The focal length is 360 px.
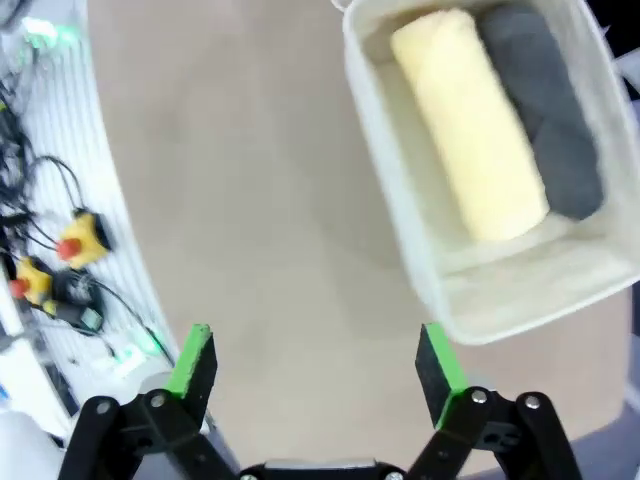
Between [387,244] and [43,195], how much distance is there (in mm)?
698

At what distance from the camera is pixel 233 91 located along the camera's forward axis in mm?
368

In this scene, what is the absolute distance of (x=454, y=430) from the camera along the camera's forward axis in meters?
0.085

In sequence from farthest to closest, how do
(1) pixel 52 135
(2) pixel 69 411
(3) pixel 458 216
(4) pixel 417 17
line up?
(2) pixel 69 411, (1) pixel 52 135, (3) pixel 458 216, (4) pixel 417 17

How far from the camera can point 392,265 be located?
1.252 ft

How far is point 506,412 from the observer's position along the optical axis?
0.092 m

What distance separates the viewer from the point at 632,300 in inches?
13.45

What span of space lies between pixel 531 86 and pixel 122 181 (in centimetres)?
46.1

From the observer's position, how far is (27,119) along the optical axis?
57.2cm

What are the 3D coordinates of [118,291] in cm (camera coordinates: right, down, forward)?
(-38.5, 8.5, 61.7)

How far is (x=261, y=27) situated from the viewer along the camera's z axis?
34.8 centimetres

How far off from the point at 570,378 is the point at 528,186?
28.2 centimetres

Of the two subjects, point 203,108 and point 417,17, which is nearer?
point 417,17

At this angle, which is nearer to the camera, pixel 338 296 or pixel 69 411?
pixel 338 296

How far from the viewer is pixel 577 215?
0.279 m

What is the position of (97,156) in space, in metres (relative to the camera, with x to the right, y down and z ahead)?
(-0.407, -0.165, 0.563)

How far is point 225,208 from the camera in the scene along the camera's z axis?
1.305ft

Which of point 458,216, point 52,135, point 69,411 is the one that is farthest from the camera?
point 69,411

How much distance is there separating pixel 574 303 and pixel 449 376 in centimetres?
21.0

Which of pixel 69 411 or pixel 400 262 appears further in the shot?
pixel 69 411

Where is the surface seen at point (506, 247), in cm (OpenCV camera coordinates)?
(19.9, 0.0, 35.7)

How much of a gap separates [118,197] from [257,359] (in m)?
0.387

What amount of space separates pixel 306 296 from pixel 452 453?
13.03 inches
